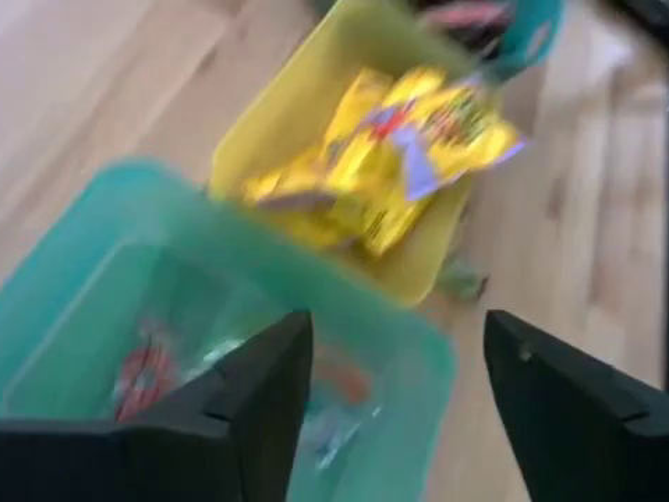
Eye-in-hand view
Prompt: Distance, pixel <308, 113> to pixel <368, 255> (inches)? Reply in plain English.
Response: The distance from pixel <308, 113> to pixel <368, 255> is 4.3 inches.

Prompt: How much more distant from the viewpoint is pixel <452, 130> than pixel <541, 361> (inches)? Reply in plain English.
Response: From the viewpoint, pixel <452, 130> is farther than pixel <541, 361> by approximately 7.7 inches.

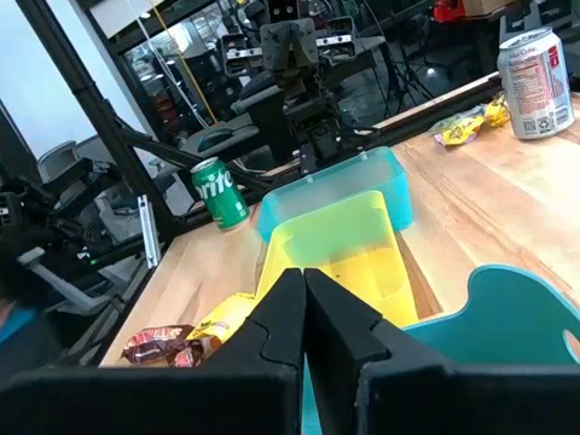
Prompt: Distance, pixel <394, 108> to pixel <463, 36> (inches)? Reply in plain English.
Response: The distance from pixel <394, 108> to pixel <463, 36> is 34.4 inches.

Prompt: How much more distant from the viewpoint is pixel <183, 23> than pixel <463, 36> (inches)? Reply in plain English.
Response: From the viewpoint, pixel <183, 23> is farther than pixel <463, 36> by approximately 27.2 inches.

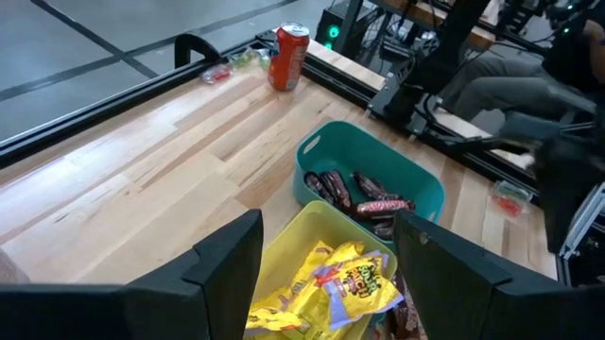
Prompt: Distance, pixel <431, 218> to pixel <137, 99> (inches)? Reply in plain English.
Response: The distance from pixel <431, 218> to pixel <137, 99> is 19.4 inches.

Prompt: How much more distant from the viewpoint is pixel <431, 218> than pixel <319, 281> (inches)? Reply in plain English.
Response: From the viewpoint, pixel <431, 218> is farther than pixel <319, 281> by approximately 3.0 inches.

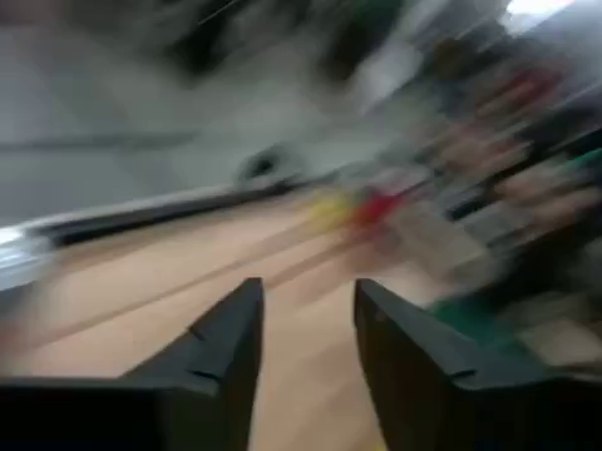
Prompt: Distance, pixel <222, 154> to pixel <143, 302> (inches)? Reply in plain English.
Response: The distance from pixel <222, 154> to pixel <143, 302> is 86.3 inches.

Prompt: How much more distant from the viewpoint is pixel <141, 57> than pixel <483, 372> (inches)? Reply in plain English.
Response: From the viewpoint, pixel <141, 57> is farther than pixel <483, 372> by approximately 116.3 inches.

